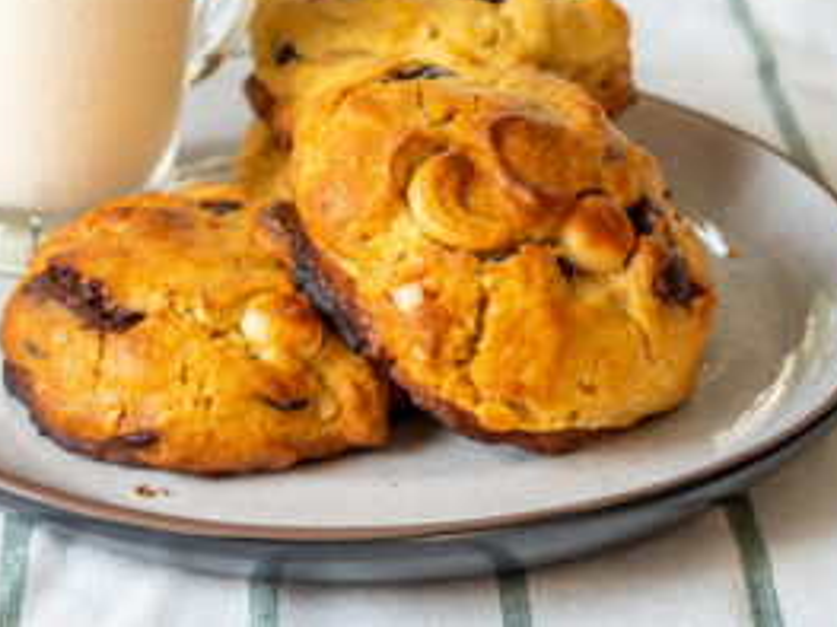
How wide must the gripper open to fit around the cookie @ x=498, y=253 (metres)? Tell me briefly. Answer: Best guess: 0.095 m.
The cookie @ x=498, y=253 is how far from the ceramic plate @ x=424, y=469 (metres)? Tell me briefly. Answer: I'd say 0.047 m.
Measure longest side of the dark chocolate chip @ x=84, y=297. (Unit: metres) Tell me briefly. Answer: Approximately 0.023 m.
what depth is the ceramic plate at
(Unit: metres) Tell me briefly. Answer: Estimated at 0.567 m.
